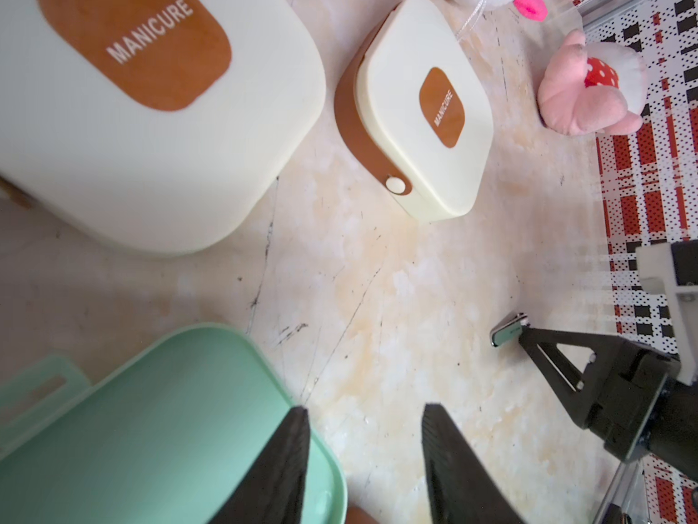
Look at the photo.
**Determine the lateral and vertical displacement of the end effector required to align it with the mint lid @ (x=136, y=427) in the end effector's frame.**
The move is 7.2 centimeters to the left and 0.3 centimeters down.

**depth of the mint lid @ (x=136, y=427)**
Approximately 9.7 centimeters.

